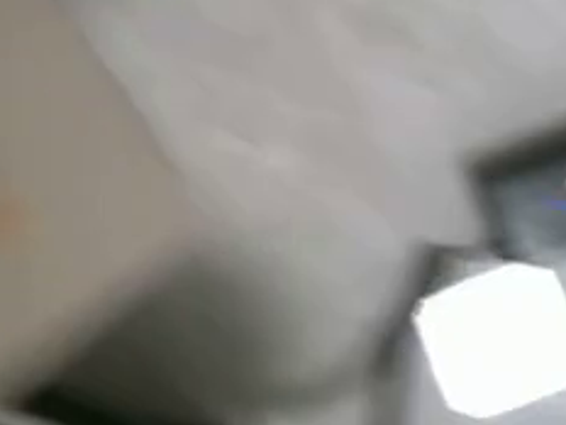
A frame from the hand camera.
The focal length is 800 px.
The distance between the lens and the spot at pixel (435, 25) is 78 centimeters.
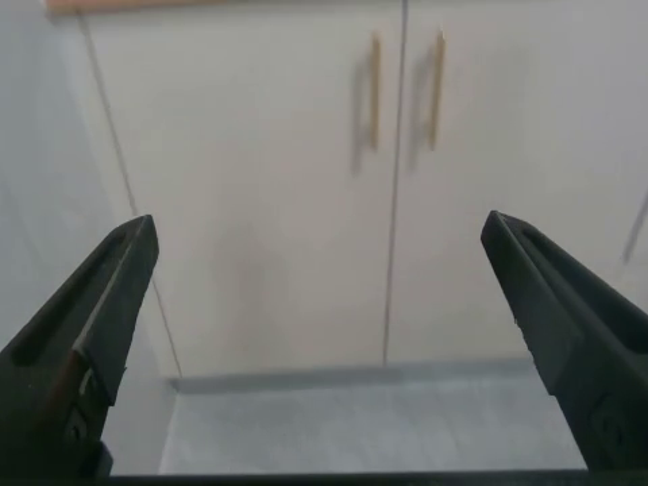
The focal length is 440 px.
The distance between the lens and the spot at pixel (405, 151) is 68 centimeters.
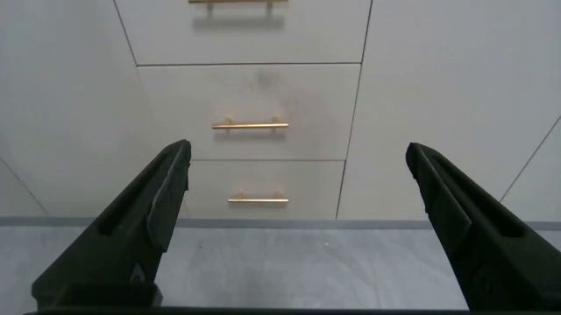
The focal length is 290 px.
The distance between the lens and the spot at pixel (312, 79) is 56 centimeters.
